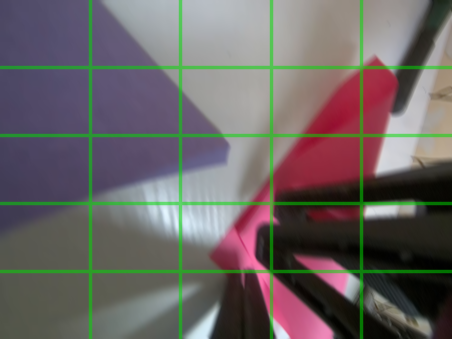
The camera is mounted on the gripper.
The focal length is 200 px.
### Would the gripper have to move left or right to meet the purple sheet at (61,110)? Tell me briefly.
I'd say left.

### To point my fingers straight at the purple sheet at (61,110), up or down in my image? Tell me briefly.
It's up.

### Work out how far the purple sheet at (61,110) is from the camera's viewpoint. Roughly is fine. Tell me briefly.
Estimated at 4 cm.

